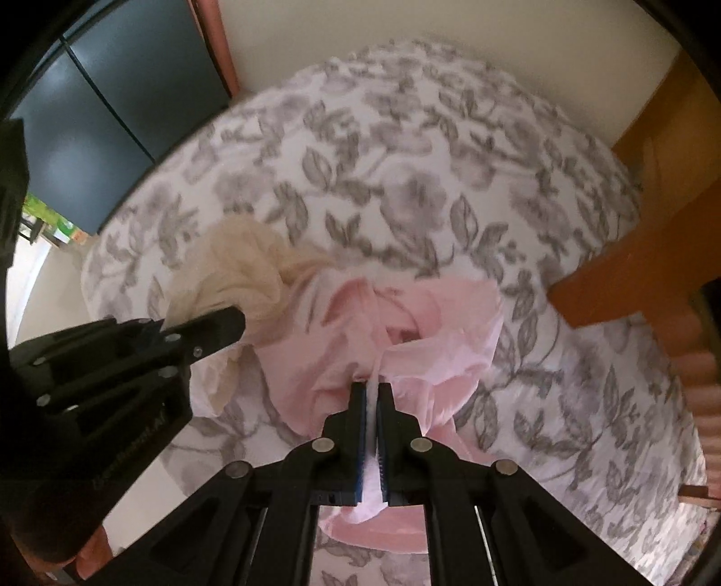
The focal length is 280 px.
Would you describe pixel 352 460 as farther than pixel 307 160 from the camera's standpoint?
No

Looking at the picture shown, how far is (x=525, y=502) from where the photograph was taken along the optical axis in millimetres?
51

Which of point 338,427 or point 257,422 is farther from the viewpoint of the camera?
point 257,422

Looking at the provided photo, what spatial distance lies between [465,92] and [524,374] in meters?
0.349

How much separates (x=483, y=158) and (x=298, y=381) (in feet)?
0.867

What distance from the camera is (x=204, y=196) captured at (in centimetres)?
22.7

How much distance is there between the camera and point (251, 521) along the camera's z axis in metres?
0.053

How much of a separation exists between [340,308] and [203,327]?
7.4 centimetres

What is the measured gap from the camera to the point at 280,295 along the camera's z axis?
0.492ft

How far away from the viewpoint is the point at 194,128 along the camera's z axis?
843mm

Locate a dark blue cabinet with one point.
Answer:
[112,103]

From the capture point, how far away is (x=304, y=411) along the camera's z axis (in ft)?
0.461

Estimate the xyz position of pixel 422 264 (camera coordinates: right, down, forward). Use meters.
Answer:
(0.044, -0.036, 0.206)

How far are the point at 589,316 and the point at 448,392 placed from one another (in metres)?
0.140

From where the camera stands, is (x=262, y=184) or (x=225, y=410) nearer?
(x=225, y=410)

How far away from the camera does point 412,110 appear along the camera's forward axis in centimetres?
25.3

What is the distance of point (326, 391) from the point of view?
0.135 meters

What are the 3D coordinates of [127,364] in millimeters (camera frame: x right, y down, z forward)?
(-85, 19, 72)
